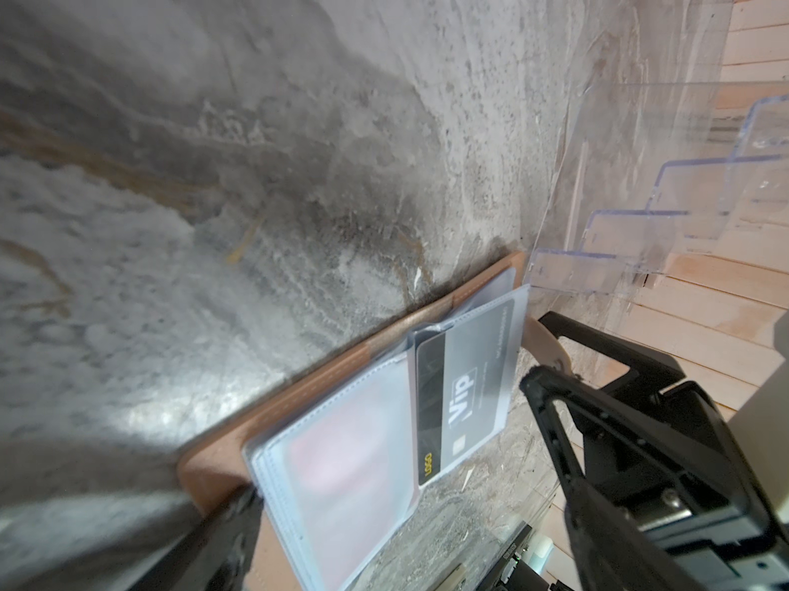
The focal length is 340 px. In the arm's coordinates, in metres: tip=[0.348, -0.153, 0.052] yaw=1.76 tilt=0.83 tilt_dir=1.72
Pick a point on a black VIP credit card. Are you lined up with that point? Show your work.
Black VIP credit card: at (461, 360)
Where the gripper would land if it went straight down: (337, 429)
Error right in the picture ≈ 0.065 m
Error up in the picture ≈ -0.005 m, ignoring height (the point only appears above the landing spot because of the viewpoint)
Picture right, in the arm's axes = (cos(yaw), sin(yaw)) = (cos(1.76), sin(1.76)) = (-0.188, 0.982)
Picture up, in the arm's axes = (-sin(yaw), cos(yaw)) = (-0.982, -0.188)
Move = error right × picture right + error up × picture up = 0.065 × (-0.188, 0.982) + (-0.005) × (-0.982, -0.188) = (-0.007, 0.065) m
Target = tip + move = (0.348, -0.153) + (-0.007, 0.065) = (0.341, -0.088) m
Distance to move = √((-0.007)² + 0.065²) = 0.065 m
Lined up (within 0.02 m)? 0.065 ≥ 0.02, so no
